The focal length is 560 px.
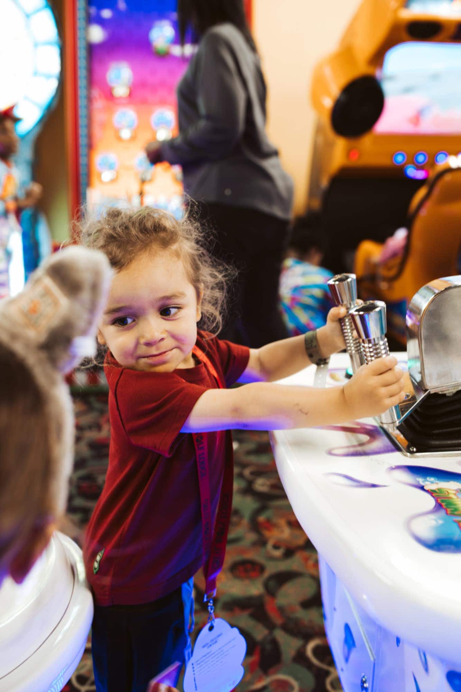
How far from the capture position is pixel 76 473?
160cm

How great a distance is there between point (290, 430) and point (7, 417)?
0.38 metres

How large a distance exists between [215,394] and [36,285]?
0.32 m

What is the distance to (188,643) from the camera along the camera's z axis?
27.1 inches

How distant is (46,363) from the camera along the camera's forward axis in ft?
0.79

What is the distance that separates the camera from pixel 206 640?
60 cm

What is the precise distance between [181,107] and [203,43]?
0.55ft

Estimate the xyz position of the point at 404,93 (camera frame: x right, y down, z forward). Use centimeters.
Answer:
(68, -98, 217)

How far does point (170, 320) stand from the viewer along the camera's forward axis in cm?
56

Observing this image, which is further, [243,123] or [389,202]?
[389,202]

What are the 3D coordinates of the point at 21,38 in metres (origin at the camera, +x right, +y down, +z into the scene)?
(-0.83, -1.22, 2.20)

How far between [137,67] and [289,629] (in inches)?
95.9

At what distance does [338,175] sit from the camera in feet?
7.55

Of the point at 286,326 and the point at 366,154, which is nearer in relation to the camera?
the point at 286,326

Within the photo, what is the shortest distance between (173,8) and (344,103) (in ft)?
3.54

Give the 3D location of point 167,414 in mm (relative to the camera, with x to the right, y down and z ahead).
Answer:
(-60, 66, 536)

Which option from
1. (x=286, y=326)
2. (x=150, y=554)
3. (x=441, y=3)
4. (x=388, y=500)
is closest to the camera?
(x=388, y=500)

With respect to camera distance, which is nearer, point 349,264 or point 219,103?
point 219,103

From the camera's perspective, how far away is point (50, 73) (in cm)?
231

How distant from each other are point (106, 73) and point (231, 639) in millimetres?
2557

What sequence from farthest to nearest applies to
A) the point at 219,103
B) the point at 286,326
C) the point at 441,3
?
the point at 441,3 → the point at 286,326 → the point at 219,103

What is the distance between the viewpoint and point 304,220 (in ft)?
9.44

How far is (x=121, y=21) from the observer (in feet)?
8.34
